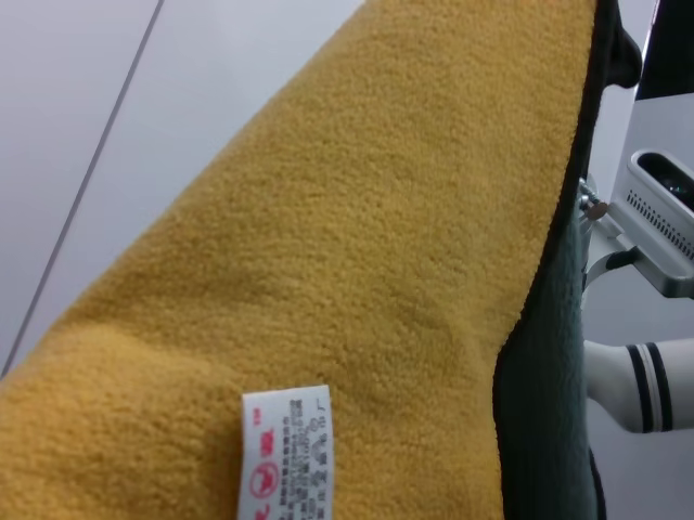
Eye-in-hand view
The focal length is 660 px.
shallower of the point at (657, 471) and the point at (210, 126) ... The point at (210, 126).
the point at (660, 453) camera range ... 119.4cm.
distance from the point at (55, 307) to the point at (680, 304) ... 114.6cm.
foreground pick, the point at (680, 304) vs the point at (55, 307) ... The point at (55, 307).
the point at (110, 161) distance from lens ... 59.5cm.
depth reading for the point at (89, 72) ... 55.9cm.
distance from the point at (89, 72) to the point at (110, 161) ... 7.9cm.
